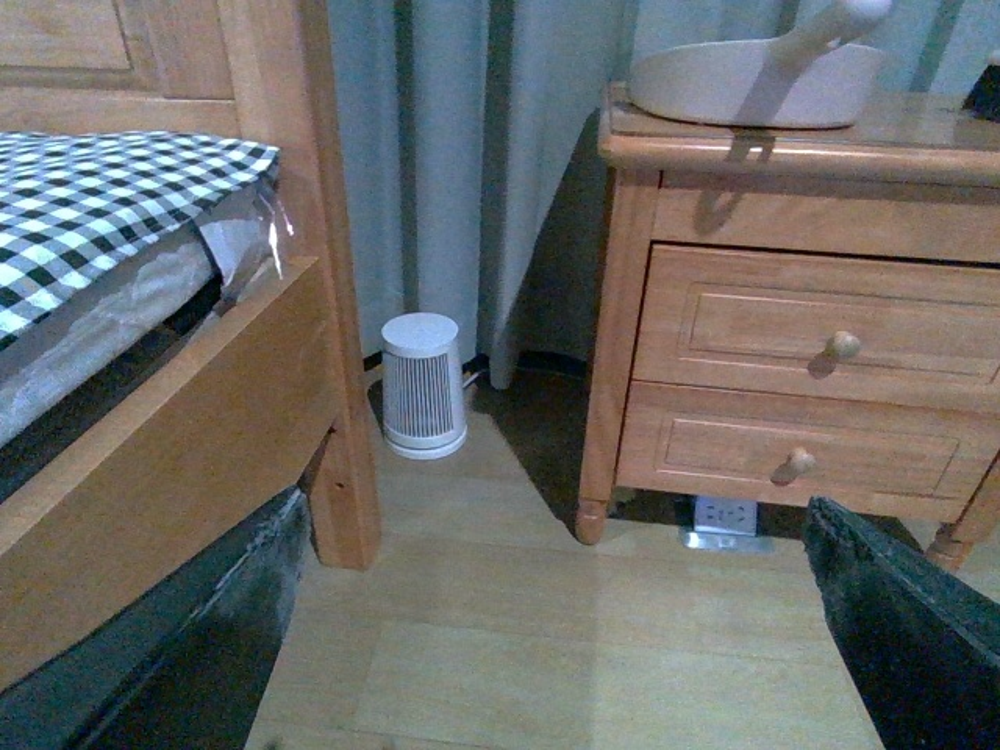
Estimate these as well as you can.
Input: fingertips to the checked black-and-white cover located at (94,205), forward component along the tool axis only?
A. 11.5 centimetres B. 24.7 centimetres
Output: B
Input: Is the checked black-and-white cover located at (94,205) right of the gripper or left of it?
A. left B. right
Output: A
